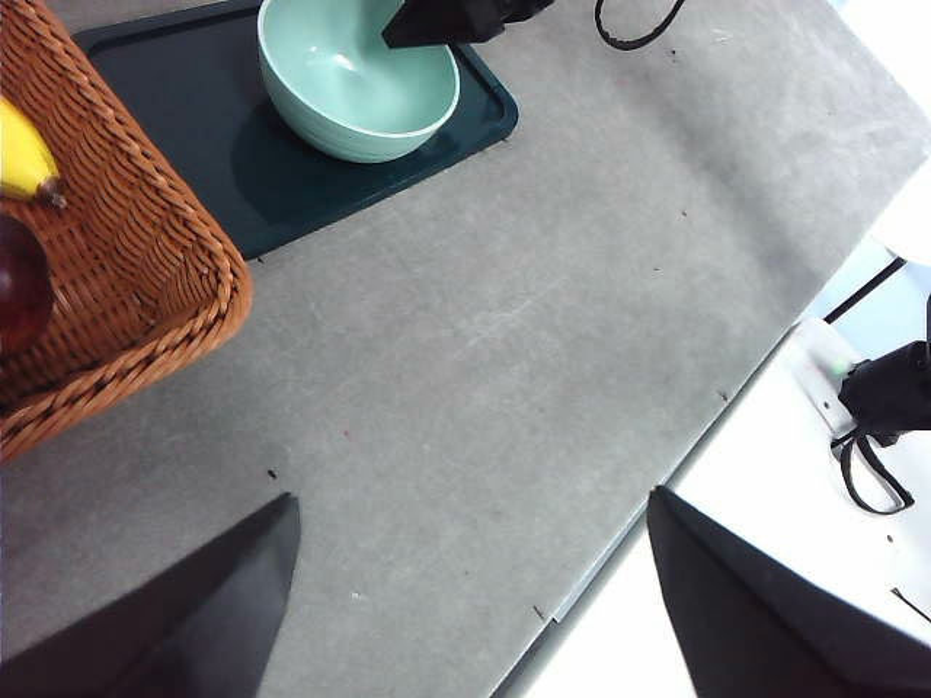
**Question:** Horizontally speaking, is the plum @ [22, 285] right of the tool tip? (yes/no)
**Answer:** No.

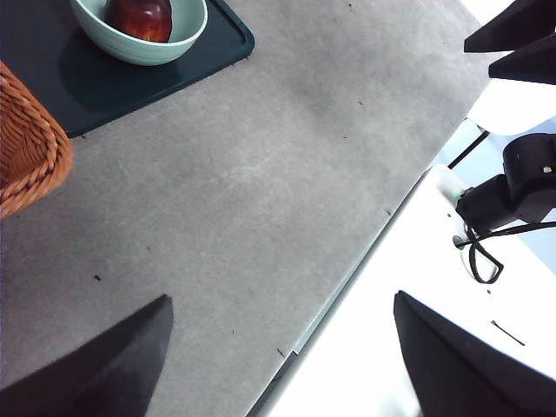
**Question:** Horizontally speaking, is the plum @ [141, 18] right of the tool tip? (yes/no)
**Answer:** No.

